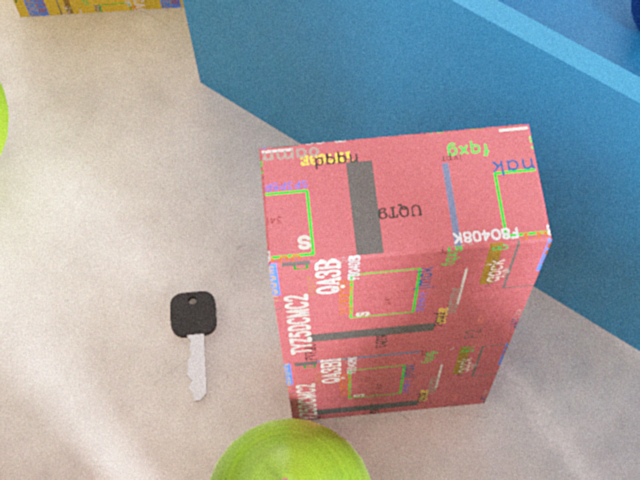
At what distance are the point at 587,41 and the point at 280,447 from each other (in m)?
0.276

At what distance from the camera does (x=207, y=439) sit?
0.487 metres

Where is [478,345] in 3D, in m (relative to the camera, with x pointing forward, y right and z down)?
(0.417, 0.060, 0.040)

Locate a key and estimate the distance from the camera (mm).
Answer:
[195,330], 505 mm

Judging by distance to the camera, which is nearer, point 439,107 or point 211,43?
point 439,107

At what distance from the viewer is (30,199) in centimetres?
53.9

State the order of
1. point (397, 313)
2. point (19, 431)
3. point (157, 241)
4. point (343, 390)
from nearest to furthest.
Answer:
1. point (397, 313)
2. point (343, 390)
3. point (19, 431)
4. point (157, 241)

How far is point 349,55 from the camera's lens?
1.472 ft

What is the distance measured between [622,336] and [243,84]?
0.699ft

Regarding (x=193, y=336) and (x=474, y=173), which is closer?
(x=474, y=173)

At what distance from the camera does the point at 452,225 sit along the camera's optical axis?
0.335 meters

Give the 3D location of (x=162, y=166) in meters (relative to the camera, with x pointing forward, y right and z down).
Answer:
(0.545, -0.078, -0.036)

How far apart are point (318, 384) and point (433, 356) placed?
50mm

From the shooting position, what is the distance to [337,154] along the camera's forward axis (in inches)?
13.61

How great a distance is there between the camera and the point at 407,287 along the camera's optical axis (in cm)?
35.6

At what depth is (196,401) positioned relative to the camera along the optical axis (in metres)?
0.493

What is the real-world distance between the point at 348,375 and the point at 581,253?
0.112 meters

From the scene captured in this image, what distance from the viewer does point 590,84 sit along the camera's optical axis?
1.200ft
